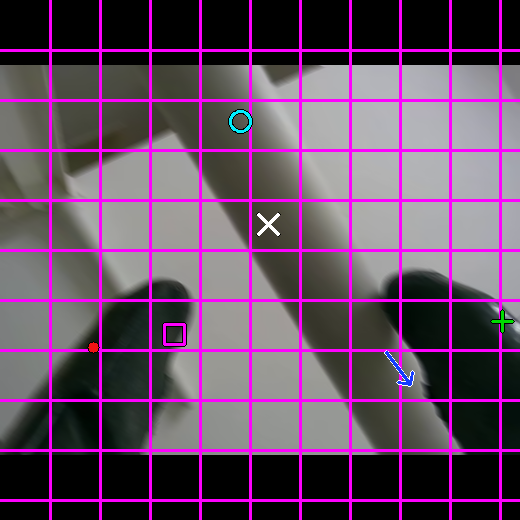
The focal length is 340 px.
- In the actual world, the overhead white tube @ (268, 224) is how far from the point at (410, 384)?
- 59 millimeters or so.
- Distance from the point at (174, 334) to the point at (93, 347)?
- I'd say 26 millimeters.
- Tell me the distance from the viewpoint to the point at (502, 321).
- I'd say 66 millimeters.
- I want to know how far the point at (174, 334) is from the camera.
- Roughly 87 millimeters.
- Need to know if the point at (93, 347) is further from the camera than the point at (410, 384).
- No
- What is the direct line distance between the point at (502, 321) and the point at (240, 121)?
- It comes to 68 millimeters.
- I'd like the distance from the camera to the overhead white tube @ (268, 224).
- The depth is 81 millimeters.
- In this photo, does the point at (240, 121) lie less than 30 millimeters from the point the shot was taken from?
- No
